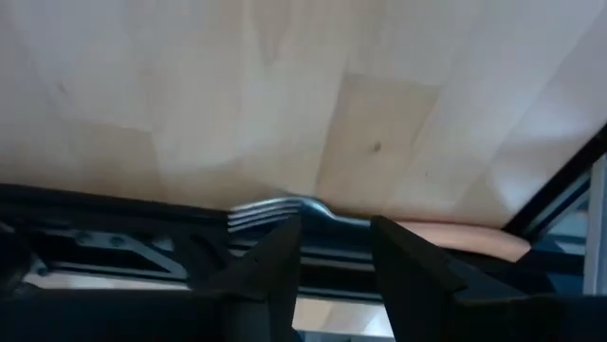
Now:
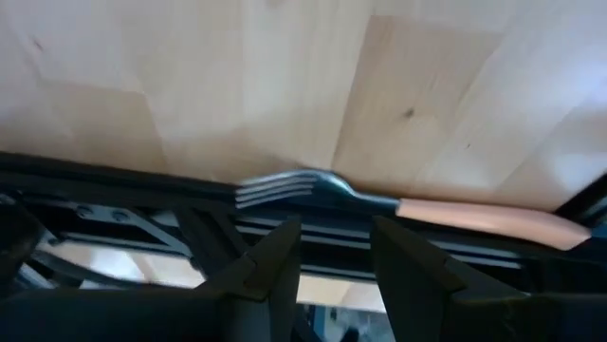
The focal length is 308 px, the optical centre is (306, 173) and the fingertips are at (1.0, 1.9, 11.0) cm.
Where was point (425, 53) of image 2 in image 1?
[386, 101]
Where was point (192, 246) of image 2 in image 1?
[187, 267]
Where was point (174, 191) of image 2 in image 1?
[170, 218]
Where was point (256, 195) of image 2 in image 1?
[246, 219]
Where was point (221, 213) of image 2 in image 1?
[214, 237]
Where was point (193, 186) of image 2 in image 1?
[189, 213]
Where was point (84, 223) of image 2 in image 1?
[80, 251]
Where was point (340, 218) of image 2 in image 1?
[323, 239]
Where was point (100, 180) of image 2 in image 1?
[98, 210]
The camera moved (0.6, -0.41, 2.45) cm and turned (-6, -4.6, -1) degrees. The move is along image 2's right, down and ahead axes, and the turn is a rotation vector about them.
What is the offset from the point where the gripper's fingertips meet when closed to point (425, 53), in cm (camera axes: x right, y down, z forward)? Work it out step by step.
Same point in image 1: (386, 101)
Lens distortion: small
With the camera's turn undone = (386, 101) rotated by (6, 4.6, 1) degrees = (418, 65)
Parallax in y = 65 - 53 = 12 px
Pixels from centre = 65 - 173 = -108 px
Depth = (focal length × move down - pixels from centre × move ahead) / parallax = (308 × (-0.41) - (-108) × 2.45) / 12 = (-126.28 - (-264.6)) / 12 = 138.32 / 12 = 11.5 cm
Right of the camera = (x - centre x) × depth / focal length = (425 - 306) × 11.5 / 308 = 4.4 cm
Down from the camera = (y - centre y) × depth / focal length = (53 - 173) × 11.5 / 308 = -4.5 cm
Offset = (right, down, depth) - fingertips = (4.4, -4.5, 11.5) - (1.0, 1.9, 11.0) = (3.4, -6.4, 0.5) cm
Between the fingers? no
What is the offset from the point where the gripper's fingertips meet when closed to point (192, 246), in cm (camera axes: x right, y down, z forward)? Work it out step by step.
Same point in image 1: (187, 267)
Lens distortion: small
With the camera's turn undone = (187, 267) rotated by (6, 4.6, 1) degrees = (216, 229)
Parallax in x = 216 - 192 = 24 px
Pixels from centre = 216 - 306 = -90 px
Depth = (focal length × move right - pixels from centre × move ahead) / parallax = (308 × 0.6 - (-90) × 2.45) / 24 = (184.8 - (-220.5)) / 24 = 405.3 / 24 = 16.9 cm
Right of the camera = (x - centre x) × depth / focal length = (192 - 306) × 16.9 / 308 = -6.3 cm
Down from the camera = (y - centre y) × depth / focal length = (246 - 173) × 16.9 / 308 = 4.0 cm
Offset = (right, down, depth) - fingertips = (-6.3, 4.0, 16.9) - (1.0, 1.9, 11.0) = (-7.3, 2.1, 5.9) cm
Between the fingers? no
